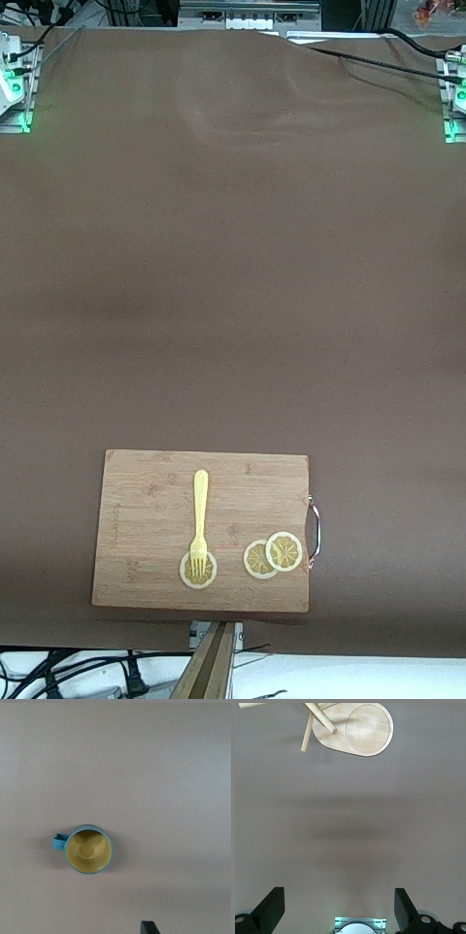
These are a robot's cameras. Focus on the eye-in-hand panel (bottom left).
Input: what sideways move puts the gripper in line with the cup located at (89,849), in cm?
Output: Right 2.5 centimetres
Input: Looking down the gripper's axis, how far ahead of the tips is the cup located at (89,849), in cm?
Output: 36.7 centimetres
